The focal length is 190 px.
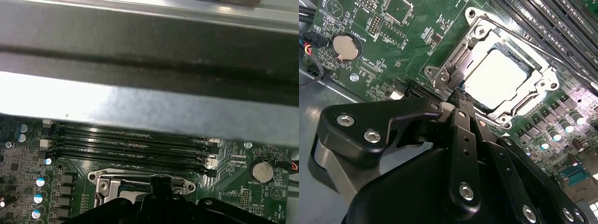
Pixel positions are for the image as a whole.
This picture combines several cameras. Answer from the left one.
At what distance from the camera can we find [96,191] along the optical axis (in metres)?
0.169

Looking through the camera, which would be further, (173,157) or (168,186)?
(173,157)

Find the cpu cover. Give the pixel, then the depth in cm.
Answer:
[108, 179], 17.1 cm

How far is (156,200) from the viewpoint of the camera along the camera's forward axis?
4.23 inches

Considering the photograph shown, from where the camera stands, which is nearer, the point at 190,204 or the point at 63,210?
the point at 190,204

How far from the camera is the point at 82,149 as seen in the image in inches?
6.88

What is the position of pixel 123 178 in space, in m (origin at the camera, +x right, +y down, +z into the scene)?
(-0.023, 0.060, 0.172)

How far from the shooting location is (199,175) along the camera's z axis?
0.177m

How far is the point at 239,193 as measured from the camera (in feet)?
0.583

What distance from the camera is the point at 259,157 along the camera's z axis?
18.0 centimetres

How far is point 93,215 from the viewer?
0.089 meters

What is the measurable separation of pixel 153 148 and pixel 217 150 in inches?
2.26

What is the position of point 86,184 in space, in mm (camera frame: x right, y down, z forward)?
(-59, 67, 174)

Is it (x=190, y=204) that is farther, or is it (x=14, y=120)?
(x=14, y=120)

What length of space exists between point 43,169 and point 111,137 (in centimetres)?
7.1

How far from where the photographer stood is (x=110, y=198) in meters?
0.167

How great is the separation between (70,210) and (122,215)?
10.3 centimetres

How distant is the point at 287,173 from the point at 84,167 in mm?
198
